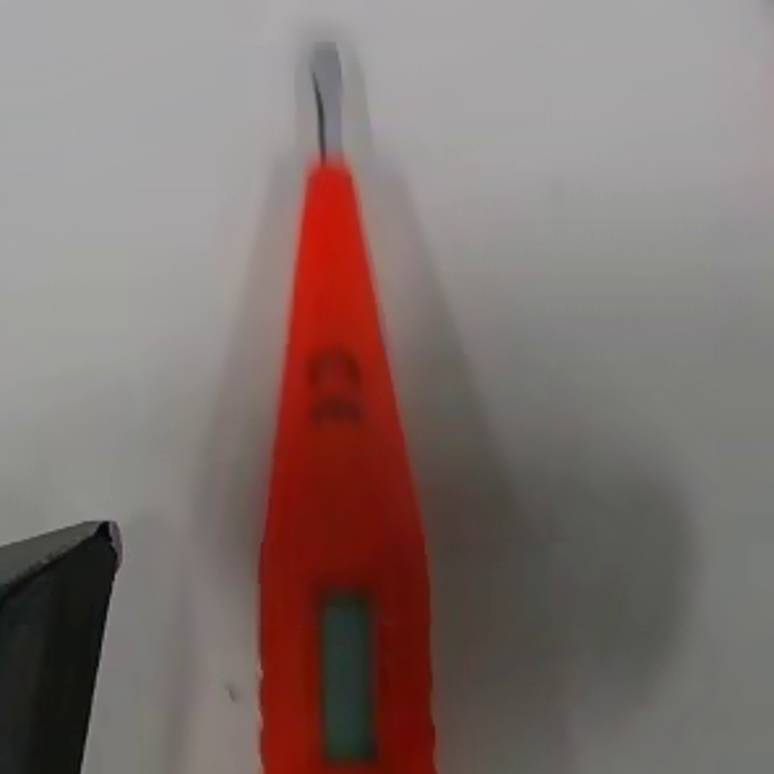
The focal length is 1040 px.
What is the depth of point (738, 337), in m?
0.12
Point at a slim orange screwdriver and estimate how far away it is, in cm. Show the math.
Position in the image: (345, 660)
Endpoints: (262, 576), (426, 573)
Size in the image = √((426 − 262)² + (576 − 573)²) = 164 px
Actual size ≈ 1.6 cm
Depth = focal length × actual size / size in the image = 1040 × 1.6 / 164 = 10.1 cm
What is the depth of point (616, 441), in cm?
11.5
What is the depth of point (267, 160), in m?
0.12
